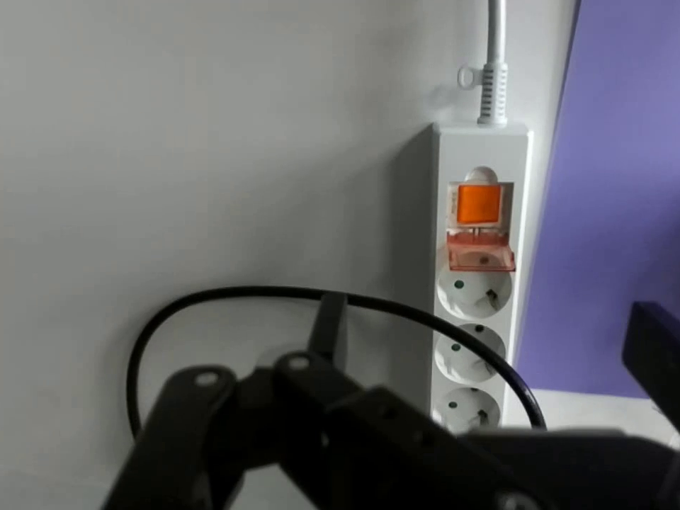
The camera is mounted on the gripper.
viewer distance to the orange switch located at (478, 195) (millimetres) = 267
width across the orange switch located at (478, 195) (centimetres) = 2
